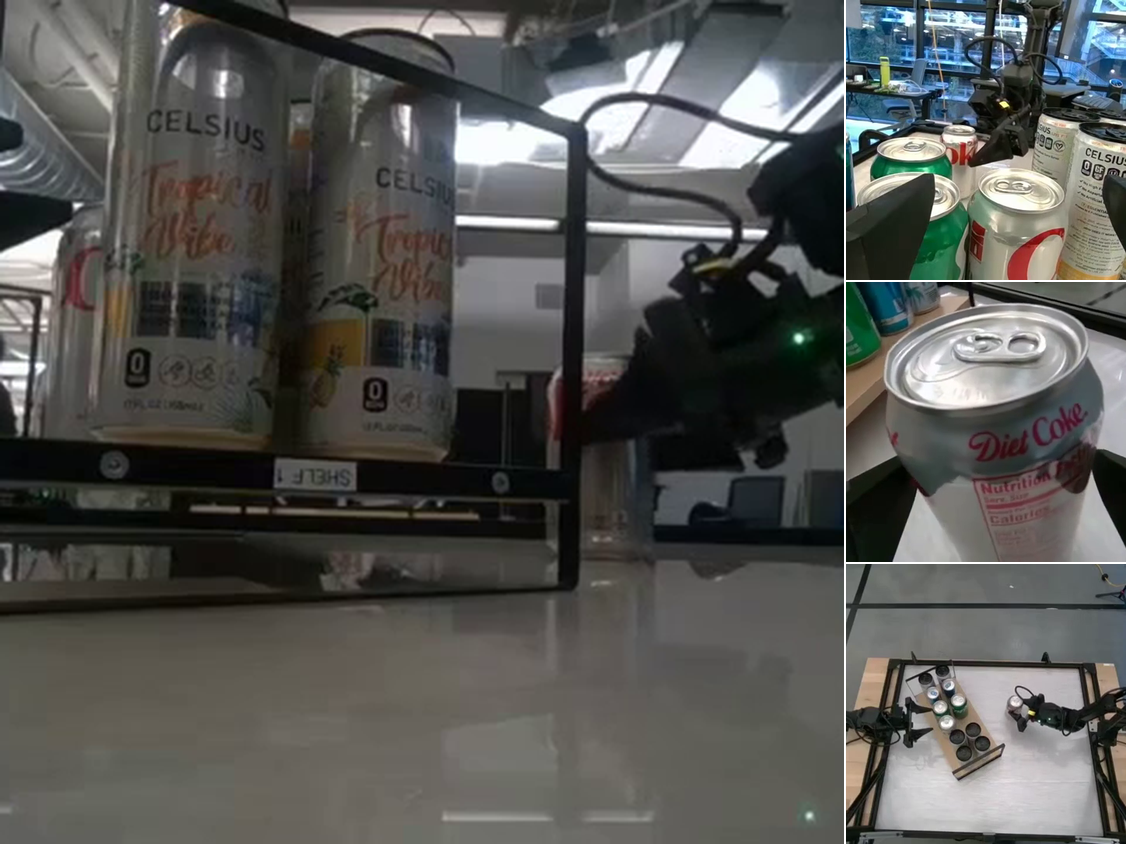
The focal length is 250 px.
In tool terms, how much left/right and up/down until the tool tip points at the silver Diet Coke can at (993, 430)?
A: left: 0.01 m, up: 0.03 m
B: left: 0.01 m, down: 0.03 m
A
